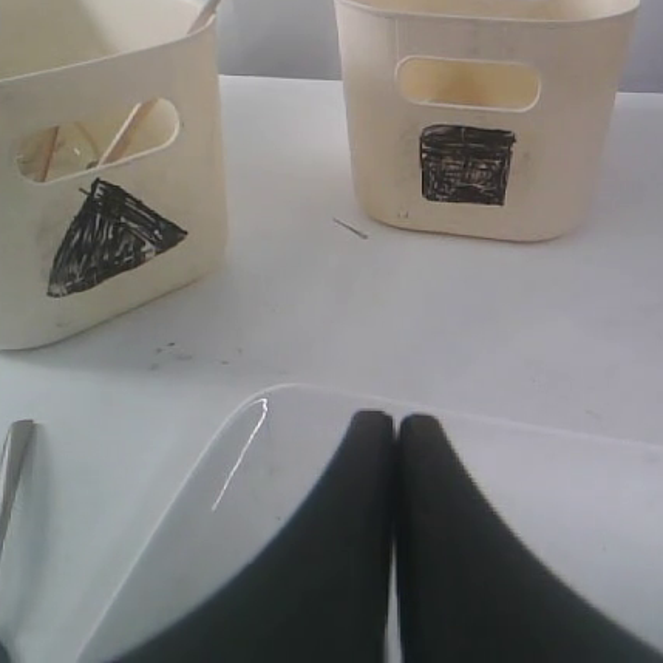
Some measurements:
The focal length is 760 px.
Check: the plate at (645, 526) lies to the left of the end effector? Answer: No
How much more forward travel do the fingers need to be level with the plate at (645, 526)? A rough figure will do. Reply in plain English. Answer: The remaining forward travel before the fingers are even with the plate at (645, 526) is 16 cm.
I'd like to know the vertical offset, gripper frame, from my fingers' line to the plate at (645, 526). A rough figure will do. Reply in plain English. Answer: In the gripper frame, the vertical correction needed to align with the plate at (645, 526) is 14 cm down.
